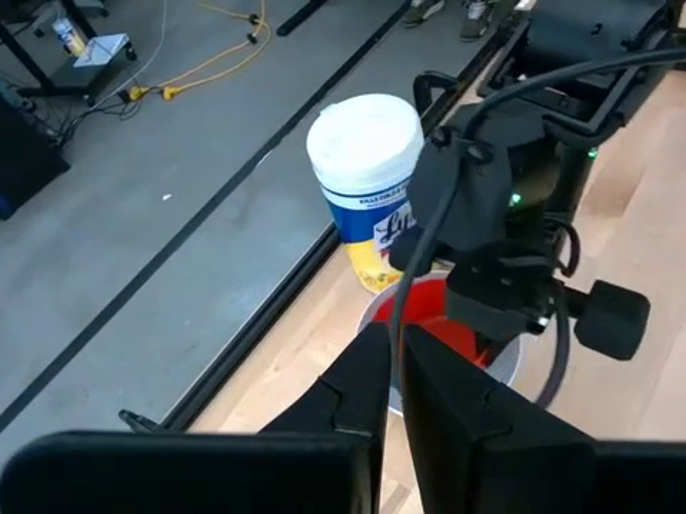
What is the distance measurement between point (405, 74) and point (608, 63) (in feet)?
6.909

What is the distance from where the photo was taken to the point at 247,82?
2.469 m

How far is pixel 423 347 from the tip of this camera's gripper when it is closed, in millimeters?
20

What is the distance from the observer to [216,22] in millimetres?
2998

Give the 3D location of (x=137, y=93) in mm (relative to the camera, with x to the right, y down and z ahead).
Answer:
(-1169, -932, 2640)

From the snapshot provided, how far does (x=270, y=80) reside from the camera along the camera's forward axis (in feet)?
7.972

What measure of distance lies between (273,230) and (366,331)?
1708 millimetres

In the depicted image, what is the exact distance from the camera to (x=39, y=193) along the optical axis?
7.622 feet

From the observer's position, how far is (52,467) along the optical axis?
0.116 ft

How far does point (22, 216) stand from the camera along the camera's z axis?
2.233 m

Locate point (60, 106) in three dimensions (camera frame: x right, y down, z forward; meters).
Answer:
(-1.672, -0.893, 2.738)

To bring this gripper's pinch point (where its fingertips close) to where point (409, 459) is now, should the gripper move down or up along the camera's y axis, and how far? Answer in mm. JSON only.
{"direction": "down", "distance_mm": 170}

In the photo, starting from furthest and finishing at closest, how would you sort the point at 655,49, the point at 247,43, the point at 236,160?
the point at 247,43
the point at 236,160
the point at 655,49

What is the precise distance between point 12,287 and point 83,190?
55.8 centimetres

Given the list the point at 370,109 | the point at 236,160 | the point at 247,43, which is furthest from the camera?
the point at 247,43

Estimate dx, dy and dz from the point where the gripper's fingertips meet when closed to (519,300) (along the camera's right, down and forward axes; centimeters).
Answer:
(9.3, 0.6, 16.3)

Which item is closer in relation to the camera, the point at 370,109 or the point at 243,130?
the point at 370,109

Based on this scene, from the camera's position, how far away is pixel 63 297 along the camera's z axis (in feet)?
6.035

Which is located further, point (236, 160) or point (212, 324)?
point (236, 160)

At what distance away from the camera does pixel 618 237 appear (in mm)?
514

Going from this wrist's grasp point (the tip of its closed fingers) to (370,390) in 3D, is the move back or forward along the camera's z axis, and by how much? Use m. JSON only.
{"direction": "back", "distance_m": 0.039}

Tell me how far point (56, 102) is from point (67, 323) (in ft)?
5.609

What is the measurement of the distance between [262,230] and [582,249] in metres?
1.409

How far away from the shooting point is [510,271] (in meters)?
0.283

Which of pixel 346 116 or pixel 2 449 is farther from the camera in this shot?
pixel 2 449

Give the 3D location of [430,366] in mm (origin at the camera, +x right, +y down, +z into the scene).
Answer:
(15, 19, 80)

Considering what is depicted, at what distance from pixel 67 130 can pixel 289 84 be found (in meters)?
1.284
